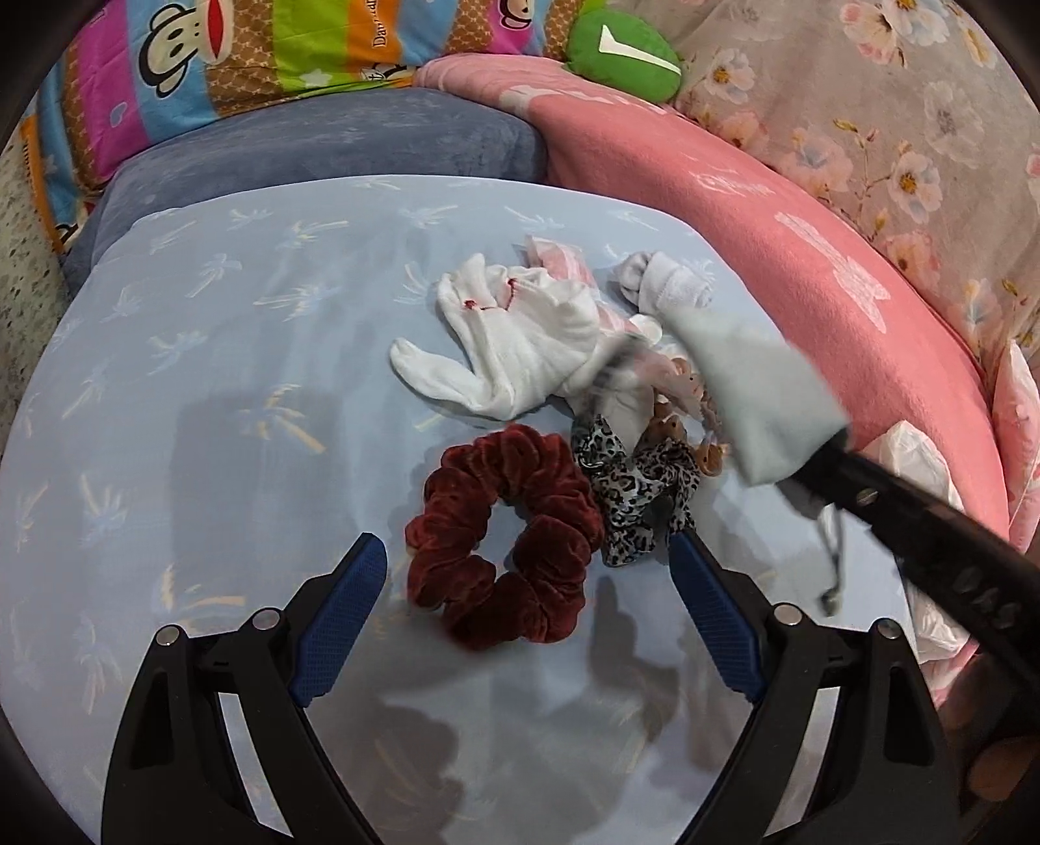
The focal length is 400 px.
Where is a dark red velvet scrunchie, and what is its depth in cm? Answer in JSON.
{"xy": [536, 602], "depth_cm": 12.8}
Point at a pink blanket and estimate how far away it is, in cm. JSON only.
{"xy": [615, 147], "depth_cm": 46.5}
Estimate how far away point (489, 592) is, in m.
0.129
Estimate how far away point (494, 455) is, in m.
0.153
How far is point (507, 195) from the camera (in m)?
0.326
